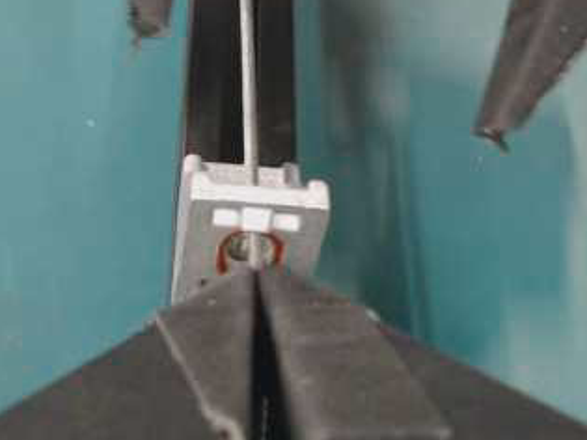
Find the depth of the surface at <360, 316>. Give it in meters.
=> 0.131 m
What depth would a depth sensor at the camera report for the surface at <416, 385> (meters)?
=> 0.108 m
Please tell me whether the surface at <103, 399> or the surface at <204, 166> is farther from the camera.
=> the surface at <204, 166>
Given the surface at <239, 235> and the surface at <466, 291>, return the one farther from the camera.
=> the surface at <466, 291>
